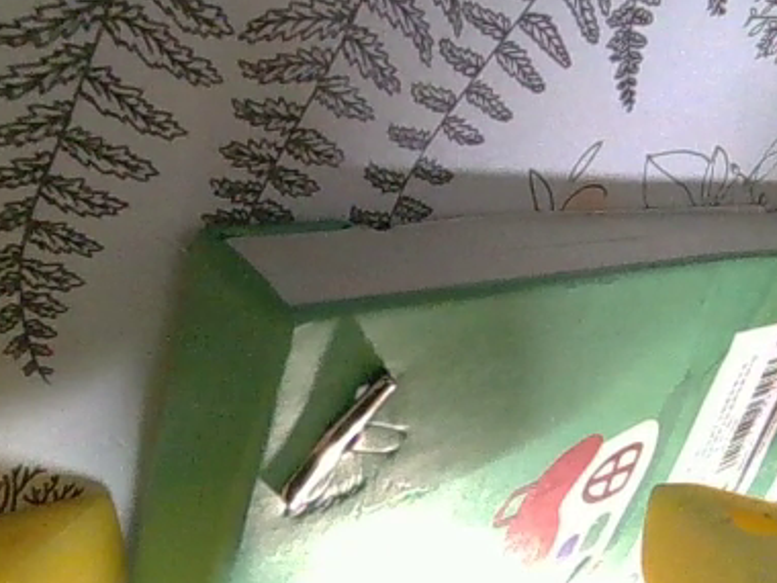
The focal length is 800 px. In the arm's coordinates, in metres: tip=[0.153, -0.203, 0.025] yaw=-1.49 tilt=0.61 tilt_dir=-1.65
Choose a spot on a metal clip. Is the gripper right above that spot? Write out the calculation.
Metal clip: pixel (338, 444)
Where the gripper would land: (380, 521)
Gap right in the image ≈ -0.007 m
Gap up in the image ≈ 0.020 m
Image right, in the arm's axes = (cos(yaw), sin(yaw)) = (cos(-1.49), sin(-1.49)) = (0.081, -0.997)
Image up, in the arm's axes = (-sin(yaw), cos(yaw)) = (0.997, 0.081)
Move = gap right * image right + gap up * image up = -0.007 * (0.081, -0.997) + 0.020 * (0.997, 0.081) = (0.019, 0.009) m
Target = tip + move = (0.153, -0.203) + (0.019, 0.009) = (0.172, -0.194) m
Length of the move = sqrt(0.019^2 + 0.009^2) = 0.021 m
Lined up (within 0.02 m)? 0.021 >= 0.02, so no
